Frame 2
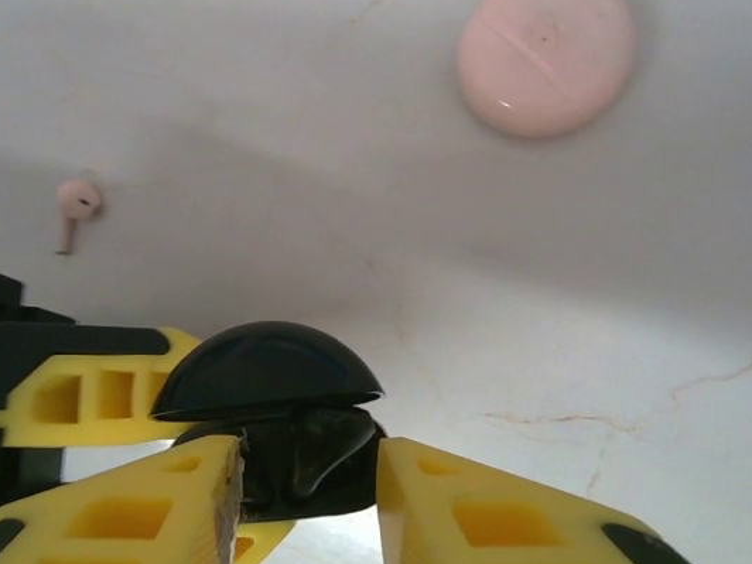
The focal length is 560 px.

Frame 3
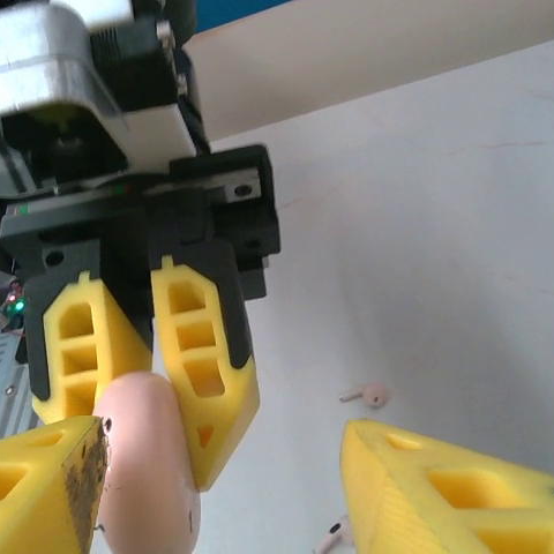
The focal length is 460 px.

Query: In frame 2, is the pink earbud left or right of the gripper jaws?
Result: left
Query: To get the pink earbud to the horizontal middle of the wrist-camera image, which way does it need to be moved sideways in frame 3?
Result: left
